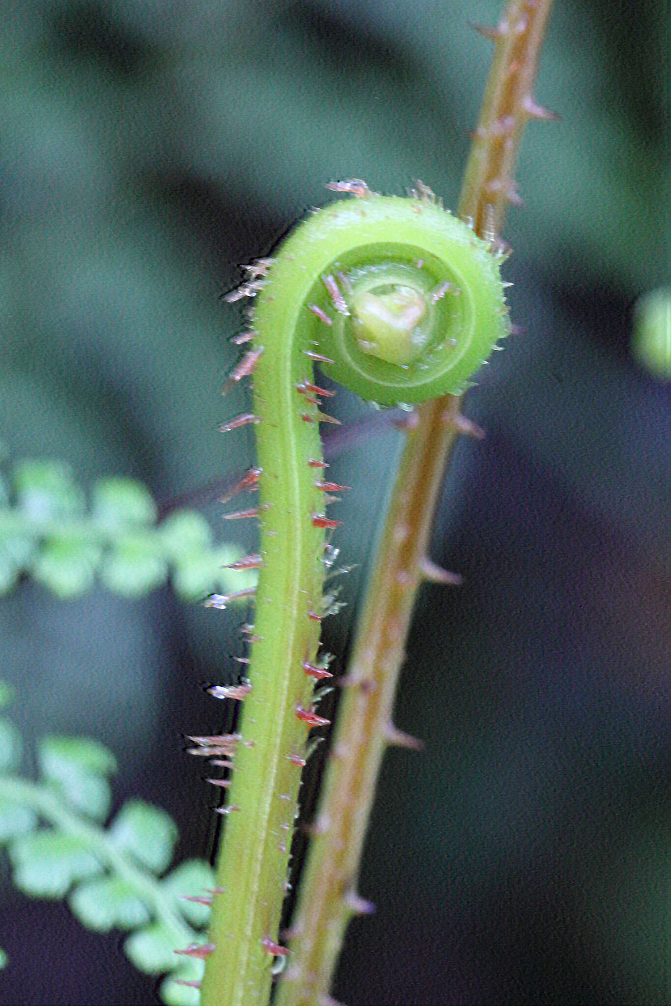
As seen in the photo, which lies farther from the camera: the inner coil of fiddlehead near (396, 322) or the out-of-focus leaf near (50, 862)?

the out-of-focus leaf

Looking at the inner coil of fiddlehead near (396, 322), how wide is it?

0.013 m

